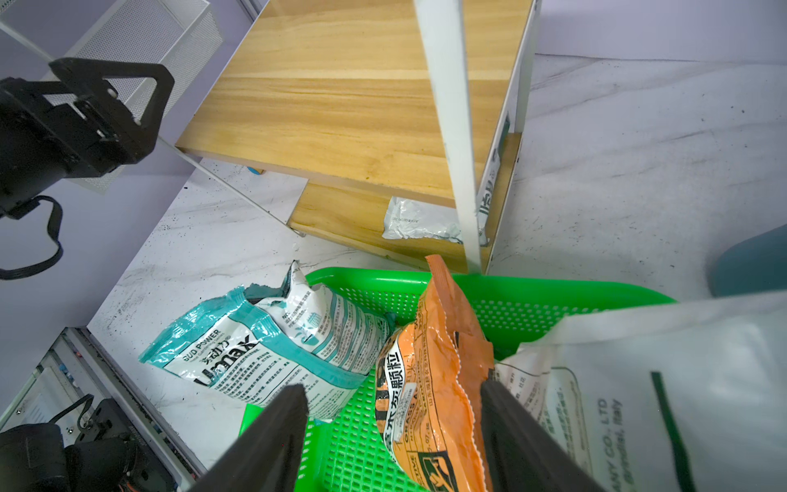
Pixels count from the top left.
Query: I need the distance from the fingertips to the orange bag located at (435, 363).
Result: Roughly 93 mm
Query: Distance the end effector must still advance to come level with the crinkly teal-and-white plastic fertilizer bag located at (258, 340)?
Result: Roughly 86 mm
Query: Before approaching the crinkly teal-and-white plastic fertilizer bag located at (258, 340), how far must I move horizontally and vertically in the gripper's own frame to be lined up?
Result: Left: 96 mm, then down: 63 mm
